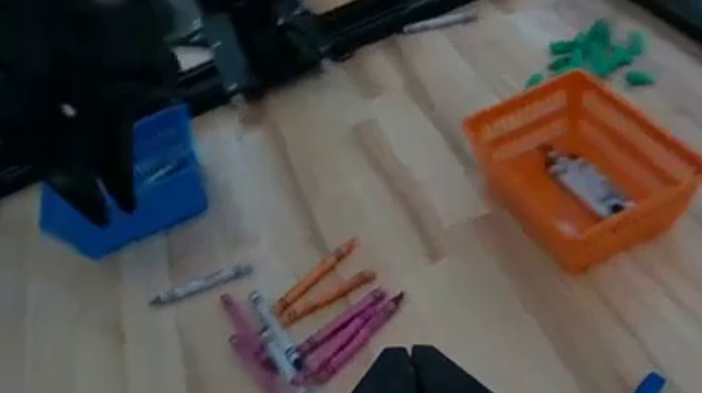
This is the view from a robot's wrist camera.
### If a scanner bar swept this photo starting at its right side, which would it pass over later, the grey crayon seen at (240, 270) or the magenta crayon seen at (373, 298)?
the grey crayon

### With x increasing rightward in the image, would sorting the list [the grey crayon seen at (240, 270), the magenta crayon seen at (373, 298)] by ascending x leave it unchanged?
yes

